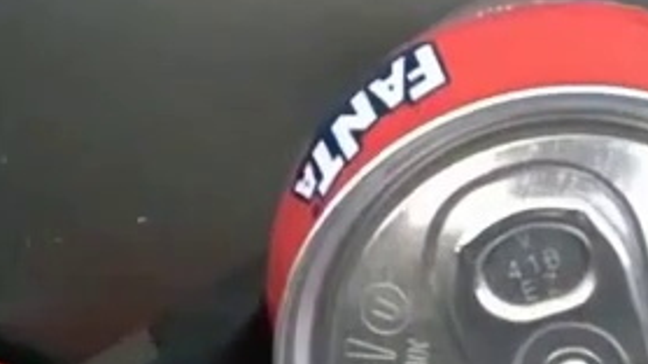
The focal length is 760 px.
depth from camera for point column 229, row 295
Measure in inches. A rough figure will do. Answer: Somewhere near 3 in.
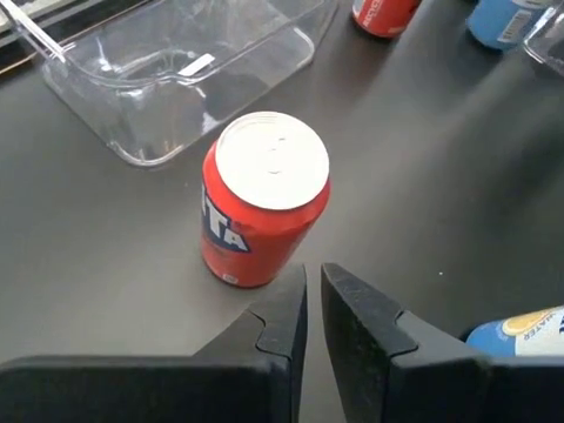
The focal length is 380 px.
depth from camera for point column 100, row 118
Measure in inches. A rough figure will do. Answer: Somewhere near 11 in.
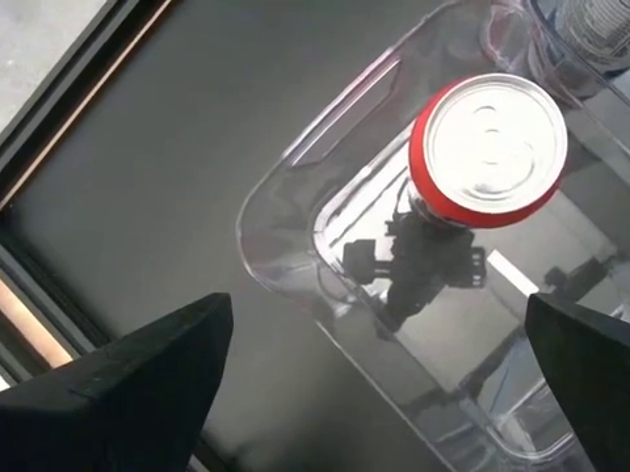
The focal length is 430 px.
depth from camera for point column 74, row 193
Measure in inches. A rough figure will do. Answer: Somewhere near 14 in.
